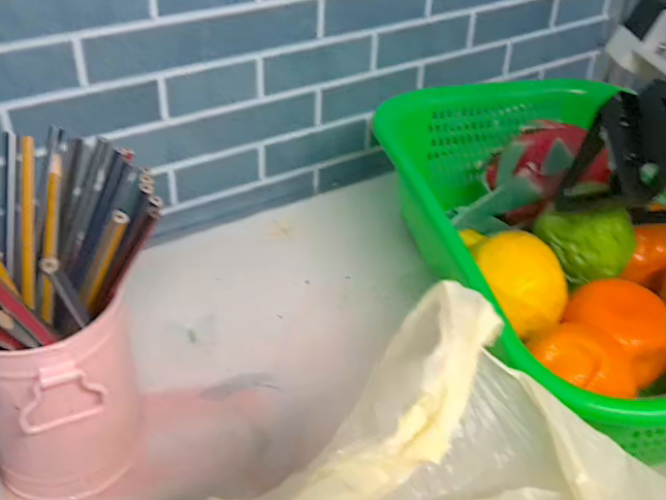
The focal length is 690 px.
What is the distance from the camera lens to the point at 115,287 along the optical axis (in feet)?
1.236

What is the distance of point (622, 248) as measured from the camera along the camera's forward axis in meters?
0.497

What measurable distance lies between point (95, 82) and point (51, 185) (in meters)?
0.190

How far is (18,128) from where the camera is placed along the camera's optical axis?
534mm

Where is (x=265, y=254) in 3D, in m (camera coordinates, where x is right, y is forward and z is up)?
(-0.060, 0.606, -0.006)

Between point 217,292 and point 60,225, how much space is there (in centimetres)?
19.5

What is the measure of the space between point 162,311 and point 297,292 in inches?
4.28

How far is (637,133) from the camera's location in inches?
16.82

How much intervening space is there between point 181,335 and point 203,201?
6.64 inches

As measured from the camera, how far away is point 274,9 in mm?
602

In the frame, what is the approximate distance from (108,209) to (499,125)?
408mm

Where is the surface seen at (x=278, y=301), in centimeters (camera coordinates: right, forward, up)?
(-4.6, 56.2, -4.0)

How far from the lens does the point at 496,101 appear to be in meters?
0.644

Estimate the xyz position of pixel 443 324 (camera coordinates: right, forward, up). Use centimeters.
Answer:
(3.5, 22.4, -2.3)

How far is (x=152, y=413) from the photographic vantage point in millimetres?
467

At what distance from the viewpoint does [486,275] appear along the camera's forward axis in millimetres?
475

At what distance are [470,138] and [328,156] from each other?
0.487 ft

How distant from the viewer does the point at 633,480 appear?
0.926 feet
